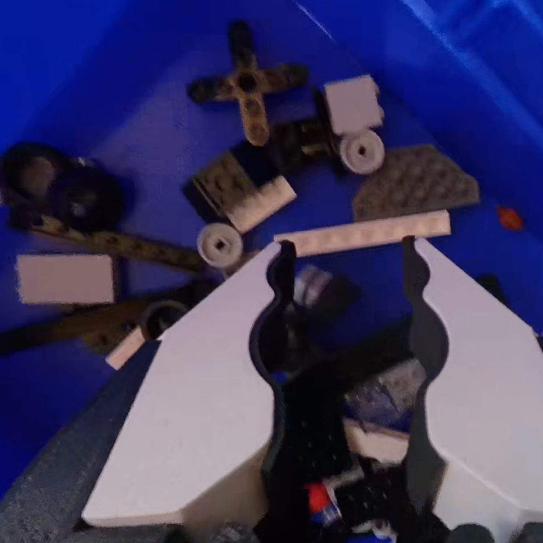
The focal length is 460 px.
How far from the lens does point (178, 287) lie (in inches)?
6.74

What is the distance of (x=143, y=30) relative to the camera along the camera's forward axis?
16.6 cm

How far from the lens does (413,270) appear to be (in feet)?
0.404

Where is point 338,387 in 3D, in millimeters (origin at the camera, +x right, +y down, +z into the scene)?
(26, 44, 171)

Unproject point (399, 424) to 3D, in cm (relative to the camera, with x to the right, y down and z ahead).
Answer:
(5.3, 6.3, 17.9)

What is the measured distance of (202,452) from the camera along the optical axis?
7.3 centimetres

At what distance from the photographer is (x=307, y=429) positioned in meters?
0.171

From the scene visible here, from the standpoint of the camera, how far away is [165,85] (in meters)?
0.168

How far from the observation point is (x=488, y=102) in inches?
4.79

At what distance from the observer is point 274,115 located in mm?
167

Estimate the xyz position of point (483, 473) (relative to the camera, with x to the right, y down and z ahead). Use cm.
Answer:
(3.1, 3.0, 6.2)

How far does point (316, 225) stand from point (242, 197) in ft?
0.094

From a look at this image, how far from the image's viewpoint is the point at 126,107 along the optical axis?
0.169 m
